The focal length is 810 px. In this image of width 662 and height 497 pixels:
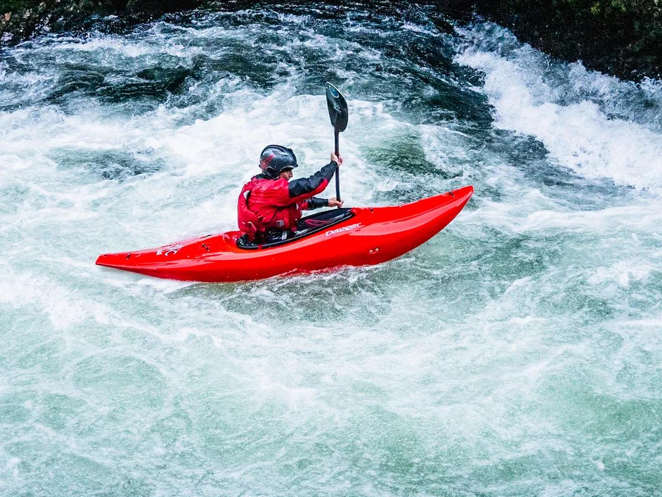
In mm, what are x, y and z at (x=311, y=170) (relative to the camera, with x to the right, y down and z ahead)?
(-164, -660, 6820)

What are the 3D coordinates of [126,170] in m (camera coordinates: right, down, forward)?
(-1.77, -0.68, 7.02)

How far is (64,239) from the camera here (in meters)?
6.15

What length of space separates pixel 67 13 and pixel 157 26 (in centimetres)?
103

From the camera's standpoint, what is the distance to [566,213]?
618cm

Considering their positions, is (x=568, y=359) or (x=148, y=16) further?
(x=148, y=16)

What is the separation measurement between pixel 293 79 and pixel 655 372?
498 centimetres

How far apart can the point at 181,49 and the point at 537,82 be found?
3.90 metres

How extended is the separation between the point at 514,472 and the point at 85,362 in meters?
2.63

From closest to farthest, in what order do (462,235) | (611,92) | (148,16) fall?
(462,235)
(611,92)
(148,16)

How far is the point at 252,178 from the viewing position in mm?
5233

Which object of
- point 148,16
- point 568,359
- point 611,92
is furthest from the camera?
point 148,16

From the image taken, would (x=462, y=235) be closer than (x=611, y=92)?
Yes

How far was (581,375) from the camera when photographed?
186 inches

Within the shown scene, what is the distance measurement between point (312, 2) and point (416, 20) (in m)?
1.32

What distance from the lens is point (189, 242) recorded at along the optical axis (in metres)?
5.63

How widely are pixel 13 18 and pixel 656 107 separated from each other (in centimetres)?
688

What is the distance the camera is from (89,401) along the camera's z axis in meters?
4.78

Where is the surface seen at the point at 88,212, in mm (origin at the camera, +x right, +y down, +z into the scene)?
(-1935, -294, 6474)

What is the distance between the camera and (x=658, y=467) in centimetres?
419

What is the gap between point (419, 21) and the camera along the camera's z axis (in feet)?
30.6

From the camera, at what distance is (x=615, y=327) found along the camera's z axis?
5.03 m

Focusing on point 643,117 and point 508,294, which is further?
point 643,117
